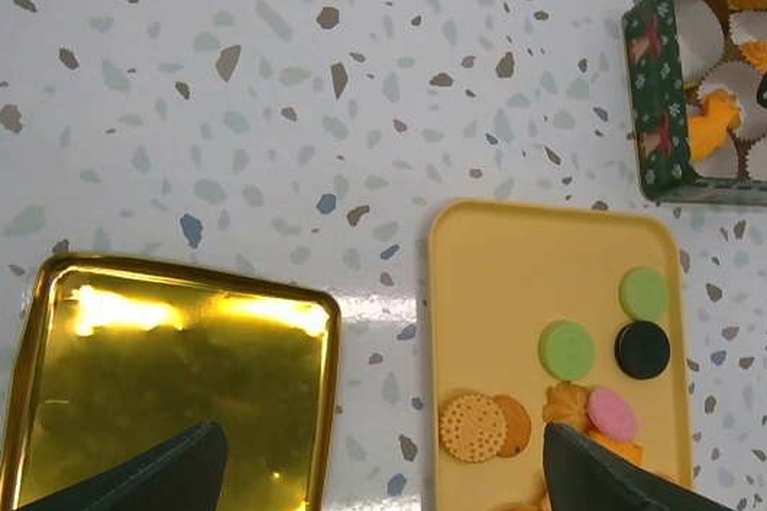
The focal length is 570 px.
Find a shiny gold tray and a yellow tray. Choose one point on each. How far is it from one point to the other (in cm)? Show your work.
Shiny gold tray: pixel (141, 349), depth ~ 33.5 cm
Yellow tray: pixel (514, 268), depth ~ 42.2 cm
Offset across the image ~ 24.5 cm
Depth offset = 42.2 - 33.5 = 8.7 cm
Straight-line distance = sqrt(offset across the image**2 + depth offset**2) = sqrt(24.5**2 + 8.7**2) = 26.0 cm
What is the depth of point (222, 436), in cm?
14.6
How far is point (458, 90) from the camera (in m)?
0.422
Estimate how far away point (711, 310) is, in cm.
48.5
